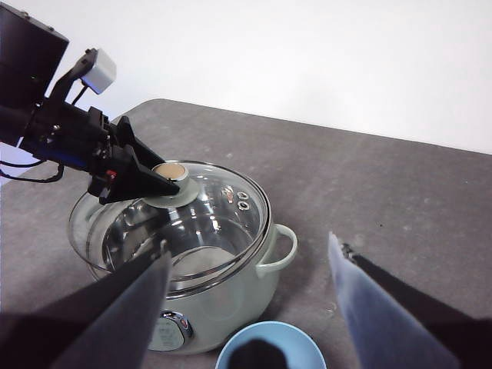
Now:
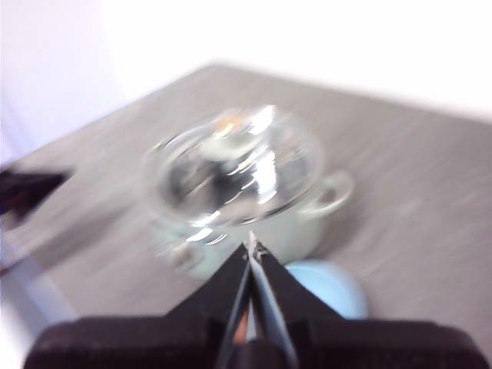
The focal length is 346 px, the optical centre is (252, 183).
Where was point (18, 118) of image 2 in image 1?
out of view
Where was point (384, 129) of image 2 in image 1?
[321, 167]
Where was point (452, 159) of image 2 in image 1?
[385, 192]
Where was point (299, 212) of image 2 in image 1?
[252, 271]
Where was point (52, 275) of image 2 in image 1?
out of view
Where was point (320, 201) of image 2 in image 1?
[271, 255]
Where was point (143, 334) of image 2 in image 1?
on the gripper
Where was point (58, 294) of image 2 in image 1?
out of view
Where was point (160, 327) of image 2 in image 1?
on the gripper
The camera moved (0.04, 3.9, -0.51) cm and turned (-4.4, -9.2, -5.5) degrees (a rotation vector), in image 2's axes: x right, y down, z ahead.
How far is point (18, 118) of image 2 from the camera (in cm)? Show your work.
In image 1: out of view, so can't triangulate
Estimated depth: about 121.8 cm
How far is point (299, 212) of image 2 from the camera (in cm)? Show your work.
In image 1: (252, 271)
Lens distortion: small
Corrected for the turn = (252, 271) rotated by (4.4, 9.2, 5.5) degrees = (300, 246)
Disparity in y = 246 - 212 = 34 px
Pixels from centre = 246 - 183 = 63 px
Depth = (focal length * move down - pixels from centre * move ahead) / disparity = (346 * 3.9 - 63 * (-0.51)) / 34 = (1349.4 - (-32.13)) / 34 = 1381.53 / 34 = 40.6 cm
